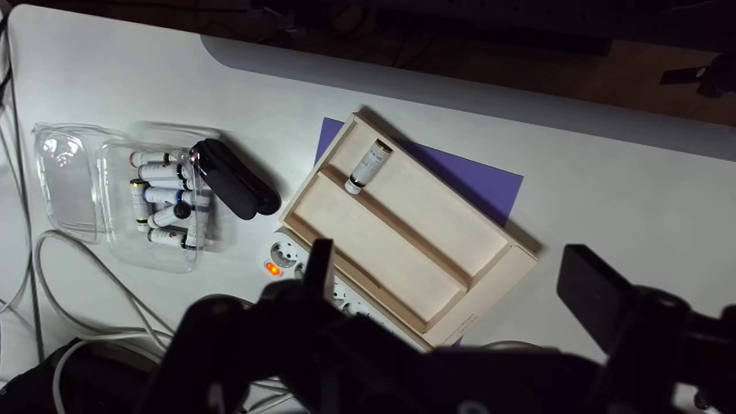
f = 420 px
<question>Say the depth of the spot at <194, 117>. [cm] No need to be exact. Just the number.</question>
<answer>58</answer>
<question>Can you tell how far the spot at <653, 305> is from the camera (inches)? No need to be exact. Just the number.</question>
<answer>4</answer>
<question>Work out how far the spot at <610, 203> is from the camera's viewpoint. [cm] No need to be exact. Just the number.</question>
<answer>49</answer>
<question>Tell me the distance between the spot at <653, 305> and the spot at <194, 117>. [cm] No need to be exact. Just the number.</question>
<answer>59</answer>
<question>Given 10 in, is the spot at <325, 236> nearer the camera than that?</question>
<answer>No.</answer>
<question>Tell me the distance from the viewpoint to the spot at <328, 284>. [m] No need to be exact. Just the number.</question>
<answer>0.14</answer>
